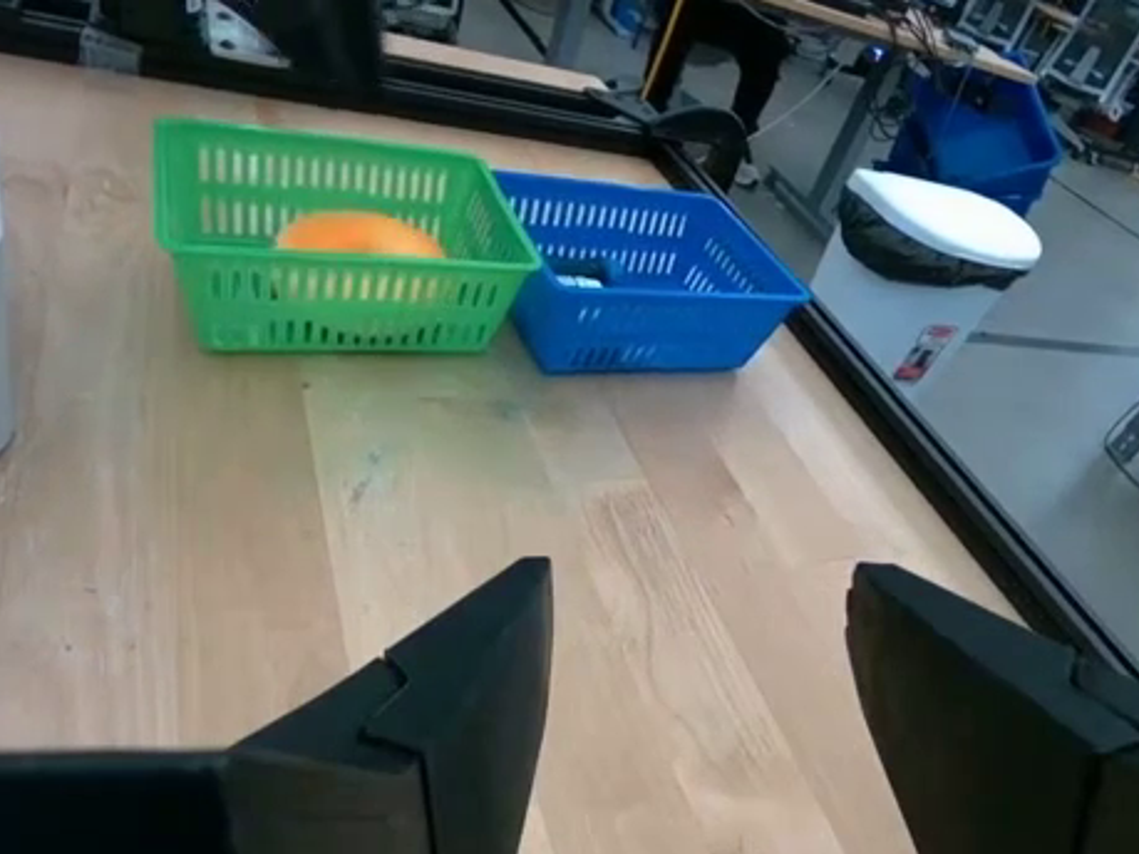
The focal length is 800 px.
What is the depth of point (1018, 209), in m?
2.914
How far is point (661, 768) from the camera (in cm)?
25.9
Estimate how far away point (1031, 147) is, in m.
2.808
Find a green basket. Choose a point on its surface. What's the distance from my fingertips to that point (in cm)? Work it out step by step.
Where the fingertips would meet: pixel (698, 588), depth ≈ 10.9 cm
Green basket: pixel (343, 301), depth ≈ 34.5 cm
Forward = object depth − fingertip depth = 34.5 − 10.9 = 23.6 cm
Right of the fingertips ≈ -13.0 cm
Down from the fingertips ≈ -8.3 cm
Straight-line distance = √(forward² + right² + down²) = √(23.6² + (-13.0)² + (-8.3)²) = 28.2 cm
